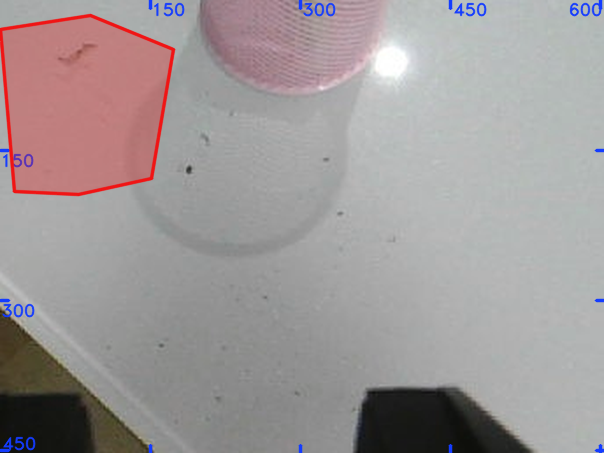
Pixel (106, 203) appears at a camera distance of 13.8 inches.
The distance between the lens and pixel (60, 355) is 12.9 inches.
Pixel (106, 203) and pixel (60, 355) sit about 2.6 inches from each other.
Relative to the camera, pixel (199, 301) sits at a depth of 13.3 inches.
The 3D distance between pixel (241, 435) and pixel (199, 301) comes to 2.1 inches.
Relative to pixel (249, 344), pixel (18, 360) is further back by 31.9 inches.
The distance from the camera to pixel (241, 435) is 12.6 inches.
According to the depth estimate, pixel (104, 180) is 13.9 inches from the camera.
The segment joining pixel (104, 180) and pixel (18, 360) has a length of 34.2 inches.
